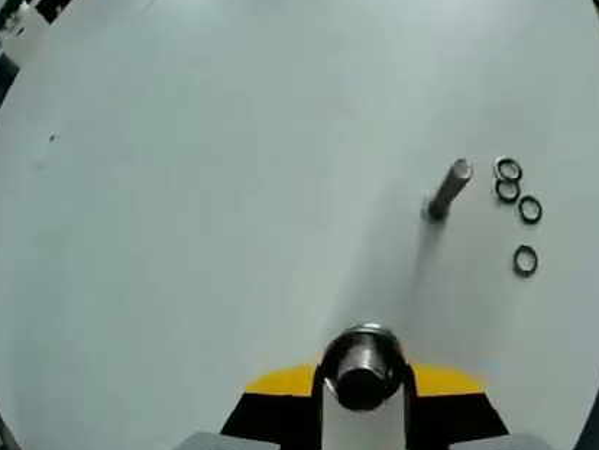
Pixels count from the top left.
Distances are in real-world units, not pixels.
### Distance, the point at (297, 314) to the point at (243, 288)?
3.6 cm

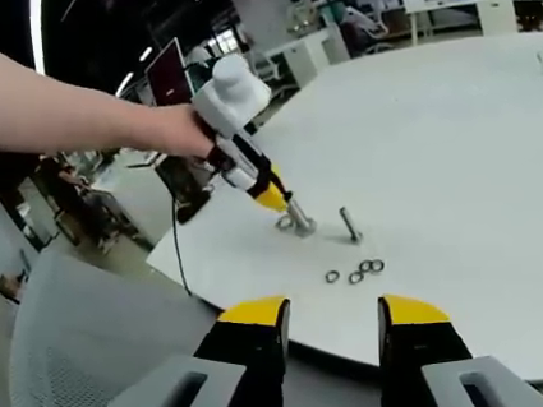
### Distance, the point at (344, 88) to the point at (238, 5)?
585.5 cm

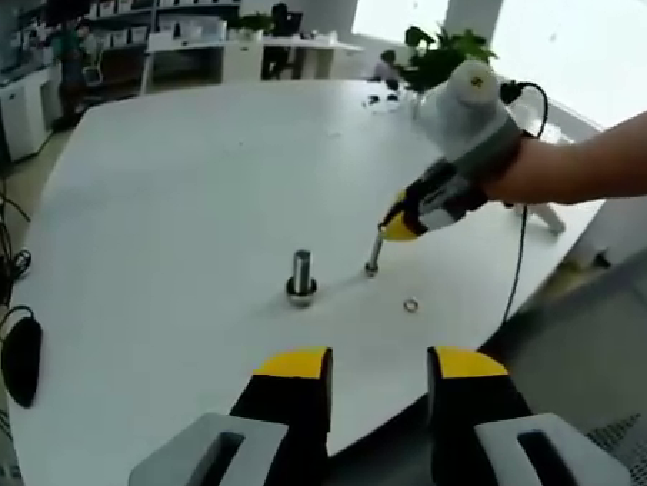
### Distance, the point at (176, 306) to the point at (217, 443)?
29.7 cm

